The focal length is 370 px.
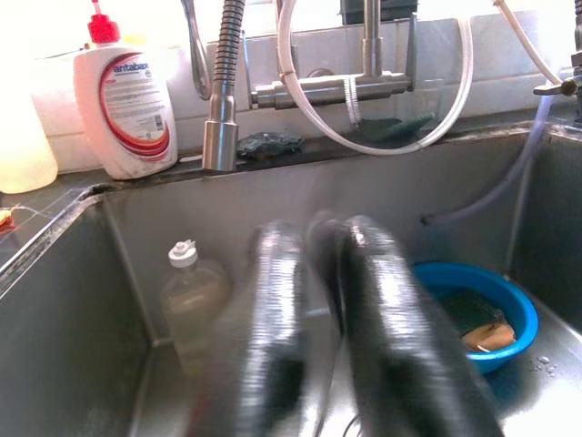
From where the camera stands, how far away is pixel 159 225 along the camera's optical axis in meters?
0.42

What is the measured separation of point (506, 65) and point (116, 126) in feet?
1.59

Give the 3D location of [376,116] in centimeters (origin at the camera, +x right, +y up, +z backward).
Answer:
(10.4, 12.9, -45.7)

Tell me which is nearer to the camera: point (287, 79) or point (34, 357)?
point (34, 357)

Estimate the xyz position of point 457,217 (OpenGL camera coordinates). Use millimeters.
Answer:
(220, 1, -484)

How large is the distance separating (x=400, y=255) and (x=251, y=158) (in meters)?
0.36

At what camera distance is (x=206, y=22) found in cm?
41.6

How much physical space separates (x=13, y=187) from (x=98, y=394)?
24.9 cm

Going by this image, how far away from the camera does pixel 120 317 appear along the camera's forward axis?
39.4 centimetres

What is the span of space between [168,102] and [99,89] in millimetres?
73

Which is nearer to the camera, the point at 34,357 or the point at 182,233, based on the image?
the point at 34,357

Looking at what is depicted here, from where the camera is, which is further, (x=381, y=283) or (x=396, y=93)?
(x=396, y=93)

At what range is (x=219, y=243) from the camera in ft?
1.45

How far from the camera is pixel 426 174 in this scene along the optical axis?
0.45 m

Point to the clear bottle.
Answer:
(193, 301)

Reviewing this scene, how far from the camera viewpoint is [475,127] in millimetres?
460

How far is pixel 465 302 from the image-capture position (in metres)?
0.47

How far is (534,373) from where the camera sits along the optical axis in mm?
396
